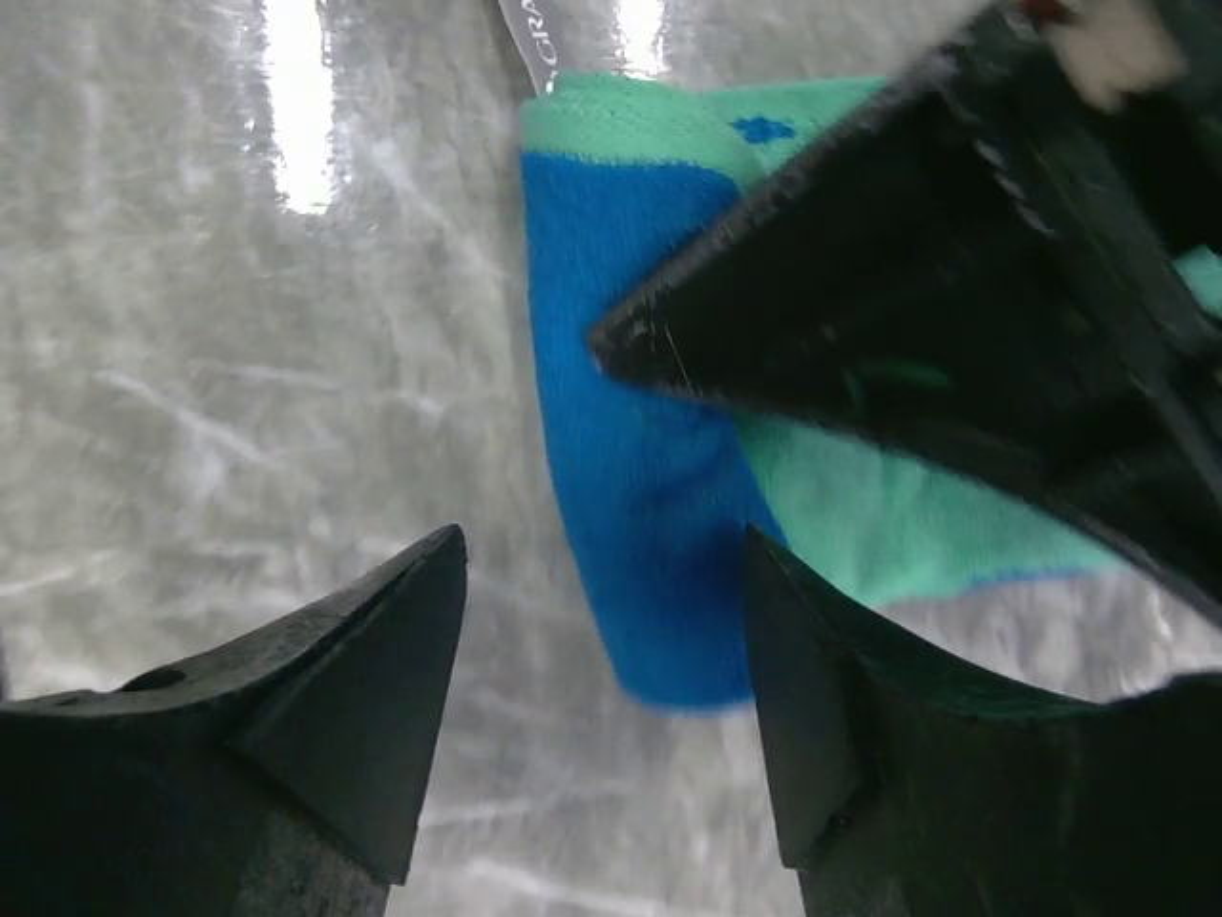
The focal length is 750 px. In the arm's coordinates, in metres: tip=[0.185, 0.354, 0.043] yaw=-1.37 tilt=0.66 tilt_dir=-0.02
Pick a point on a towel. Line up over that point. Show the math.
Towel: pixel (634, 163)
Going straight down, the gripper lands at: (596, 539)
Gap right in the image: about 0.007 m
Gap up in the image: about 0.072 m
Image right, in the arm's axes = (cos(yaw), sin(yaw)) = (cos(-1.37), sin(-1.37)) = (0.199, -0.980)
Image up, in the arm's axes = (-sin(yaw), cos(yaw)) = (0.980, 0.199)
Move = gap right * image right + gap up * image up = 0.007 * (0.199, -0.980) + 0.072 * (0.980, 0.199) = (0.072, 0.007) m
Target = tip + move = (0.185, 0.354) + (0.072, 0.007) = (0.257, 0.361) m
Length of the move = sqrt(0.072^2 + 0.007^2) = 0.072 m
Already lined up (within 0.02 m)? 0.072 >= 0.02, so no
